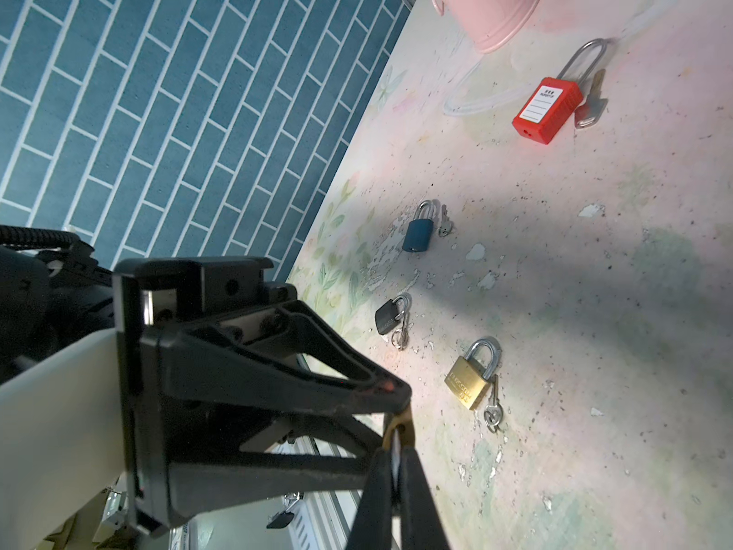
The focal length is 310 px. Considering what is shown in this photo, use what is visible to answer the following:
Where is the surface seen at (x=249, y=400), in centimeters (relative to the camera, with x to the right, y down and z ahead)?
(-3.8, 3.9, 10.5)

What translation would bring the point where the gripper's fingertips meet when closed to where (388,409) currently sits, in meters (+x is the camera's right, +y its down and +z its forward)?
(0.001, -0.012, 0.009)

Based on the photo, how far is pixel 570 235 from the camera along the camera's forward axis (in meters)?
0.231

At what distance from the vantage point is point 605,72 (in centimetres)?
25.6

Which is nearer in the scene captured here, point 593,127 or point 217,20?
point 593,127

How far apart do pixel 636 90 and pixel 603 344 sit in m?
0.190

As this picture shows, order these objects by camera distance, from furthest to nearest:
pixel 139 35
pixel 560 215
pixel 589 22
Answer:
1. pixel 139 35
2. pixel 589 22
3. pixel 560 215

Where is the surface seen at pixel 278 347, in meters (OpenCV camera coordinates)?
(-0.037, 0.030, 0.137)

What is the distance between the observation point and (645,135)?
0.695 ft

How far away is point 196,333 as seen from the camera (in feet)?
0.365

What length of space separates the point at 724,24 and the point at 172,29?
0.741 metres

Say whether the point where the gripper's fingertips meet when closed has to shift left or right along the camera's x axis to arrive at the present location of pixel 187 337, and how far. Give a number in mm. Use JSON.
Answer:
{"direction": "left", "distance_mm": 65}

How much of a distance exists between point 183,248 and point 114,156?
7.15 inches

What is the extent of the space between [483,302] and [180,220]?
25.17 inches

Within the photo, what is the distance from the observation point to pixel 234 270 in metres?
0.138

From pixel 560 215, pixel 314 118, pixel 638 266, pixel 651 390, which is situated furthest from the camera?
pixel 314 118

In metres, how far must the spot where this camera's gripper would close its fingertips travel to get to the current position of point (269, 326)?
0.076

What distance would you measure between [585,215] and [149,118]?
0.714 meters

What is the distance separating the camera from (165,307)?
0.122m

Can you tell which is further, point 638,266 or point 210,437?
point 638,266

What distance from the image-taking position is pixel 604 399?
177 millimetres

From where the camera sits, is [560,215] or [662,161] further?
[560,215]

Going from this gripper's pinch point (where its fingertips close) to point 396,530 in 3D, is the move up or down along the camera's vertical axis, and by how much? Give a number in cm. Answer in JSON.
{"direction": "down", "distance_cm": 12.5}

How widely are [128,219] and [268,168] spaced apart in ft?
0.913

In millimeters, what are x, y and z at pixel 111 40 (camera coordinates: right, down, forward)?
(-415, -361, 565)

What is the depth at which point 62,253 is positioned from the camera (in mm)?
212

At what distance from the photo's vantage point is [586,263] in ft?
0.701
